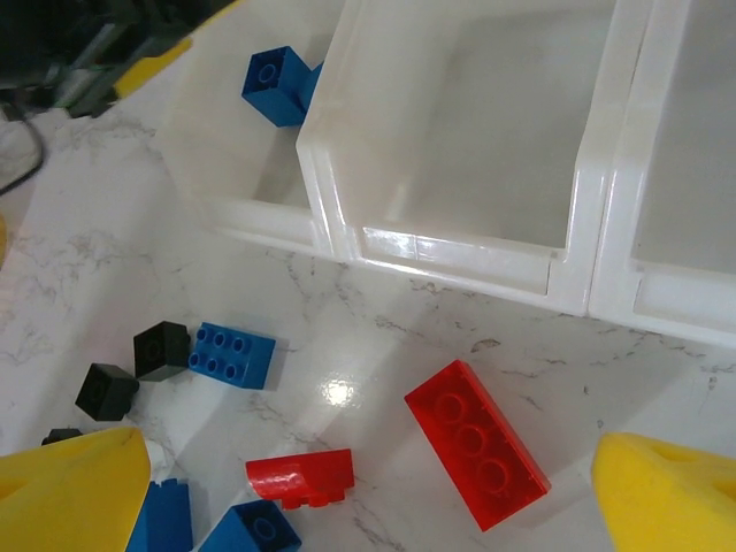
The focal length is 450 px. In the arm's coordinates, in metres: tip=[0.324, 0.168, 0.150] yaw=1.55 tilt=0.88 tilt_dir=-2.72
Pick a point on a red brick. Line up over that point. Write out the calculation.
Red brick: at (476, 443)
Spot straight below the gripper: (497, 447)
Offset right in the picture ≈ -0.009 m
Offset up in the picture ≈ 0.002 m
Picture right, in the arm's axes = (cos(yaw), sin(yaw)) = (cos(1.55), sin(1.55)) = (0.021, 1.000)
Picture up, in the arm's axes = (-sin(yaw), cos(yaw)) = (-1.000, 0.021)
Move = offset right × picture right + offset up × picture up = -0.009 × (0.021, 1.000) + 0.002 × (-1.000, 0.021) = (-0.002, -0.009) m
Goal = tip + move = (0.324, 0.168) + (-0.002, -0.009) = (0.322, 0.159) m
Length of the move = √((-0.002)² + (-0.009)²) = 0.009 m
Lined up before the move (within 0.02 m)? 0.009 < 0.02, so yes
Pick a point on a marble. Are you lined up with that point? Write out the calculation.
Marble: at (380, 345)
Spot straight below the gripper: (497, 447)
Offset right in the picture ≈ -0.064 m
Offset up in the picture ≈ 0.052 m
Picture right, in the arm's axes = (cos(yaw), sin(yaw)) = (cos(1.55), sin(1.55)) = (0.021, 1.000)
Picture up, in the arm's axes = (-sin(yaw), cos(yaw)) = (-1.000, 0.021)
Move = offset right × picture right + offset up × picture up = -0.064 × (0.021, 1.000) + 0.052 × (-1.000, 0.021) = (-0.053, -0.063) m
Goal = tip + move = (0.324, 0.168) + (-0.053, -0.063) = (0.271, 0.105) m
Length of the move = √((-0.053)² + (-0.063)²) = 0.082 m
Lined up (within 0.02 m)? 0.082 ≥ 0.02, so no
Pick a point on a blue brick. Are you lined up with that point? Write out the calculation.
Blue brick: at (274, 83)
Spot straight below the gripper: (497, 447)
Offset right in the picture ≈ -0.115 m
Offset up in the picture ≈ 0.216 m
Picture right, in the arm's axes = (cos(yaw), sin(yaw)) = (cos(1.55), sin(1.55)) = (0.021, 1.000)
Picture up, in the arm's axes = (-sin(yaw), cos(yaw)) = (-1.000, 0.021)
Move = offset right × picture right + offset up × picture up = -0.115 × (0.021, 1.000) + 0.216 × (-1.000, 0.021) = (-0.218, -0.110) m
Goal = tip + move = (0.324, 0.168) + (-0.218, -0.110) = (0.106, 0.058) m
Length of the move = √((-0.218)² + (-0.110)²) = 0.244 m
Lined up (within 0.02 m)? 0.244 ≥ 0.02, so no
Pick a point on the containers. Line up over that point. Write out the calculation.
Containers: at (460, 247)
Spot straight below the gripper: (497, 447)
Offset right in the picture ≈ -0.003 m
Offset up in the picture ≈ 0.081 m
Picture right, in the arm's axes = (cos(yaw), sin(yaw)) = (cos(1.55), sin(1.55)) = (0.021, 1.000)
Picture up, in the arm's axes = (-sin(yaw), cos(yaw)) = (-1.000, 0.021)
Move = offset right × picture right + offset up × picture up = -0.003 × (0.021, 1.000) + 0.081 × (-1.000, 0.021) = (-0.081, -0.001) m
Goal = tip + move = (0.324, 0.168) + (-0.081, -0.001) = (0.243, 0.167) m
Length of the move = √((-0.081)² + (-0.001)²) = 0.081 m
Lined up before the move (within 0.02 m)? 0.081 ≥ 0.02, so no
